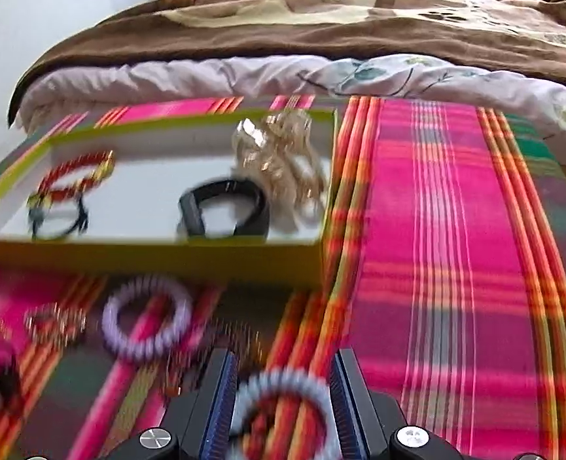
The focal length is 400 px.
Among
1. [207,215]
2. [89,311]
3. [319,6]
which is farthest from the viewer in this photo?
[319,6]

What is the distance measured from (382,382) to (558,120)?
1.956ft

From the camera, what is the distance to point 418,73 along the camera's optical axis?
58.0 centimetres

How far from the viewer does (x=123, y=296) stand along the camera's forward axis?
0.688 feet

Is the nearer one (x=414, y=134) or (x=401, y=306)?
(x=401, y=306)

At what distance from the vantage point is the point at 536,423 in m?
0.134

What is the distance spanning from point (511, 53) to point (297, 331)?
33.54 inches

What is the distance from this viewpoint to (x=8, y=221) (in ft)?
0.965

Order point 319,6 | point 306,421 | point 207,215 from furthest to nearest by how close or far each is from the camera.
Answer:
1. point 319,6
2. point 207,215
3. point 306,421

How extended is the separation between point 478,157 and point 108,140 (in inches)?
12.60

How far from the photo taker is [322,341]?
18.3cm

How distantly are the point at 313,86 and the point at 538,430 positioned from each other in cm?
58.9

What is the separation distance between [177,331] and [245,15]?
962mm

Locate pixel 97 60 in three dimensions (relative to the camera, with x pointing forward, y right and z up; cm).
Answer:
(74.0, -39.1, 36.7)

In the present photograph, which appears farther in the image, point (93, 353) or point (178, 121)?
point (178, 121)

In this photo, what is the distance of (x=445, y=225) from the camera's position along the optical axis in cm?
23.7

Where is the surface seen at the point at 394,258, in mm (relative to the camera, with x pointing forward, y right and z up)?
(220, 62, -15)

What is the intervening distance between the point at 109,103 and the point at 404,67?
0.562 m

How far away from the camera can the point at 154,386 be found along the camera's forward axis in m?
0.172

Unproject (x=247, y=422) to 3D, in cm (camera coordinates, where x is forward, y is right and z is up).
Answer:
(15.1, -1.4, -7.8)

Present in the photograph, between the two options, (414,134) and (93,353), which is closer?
(93,353)

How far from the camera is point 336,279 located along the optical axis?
0.212 m

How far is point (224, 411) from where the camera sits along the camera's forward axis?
0.296 ft
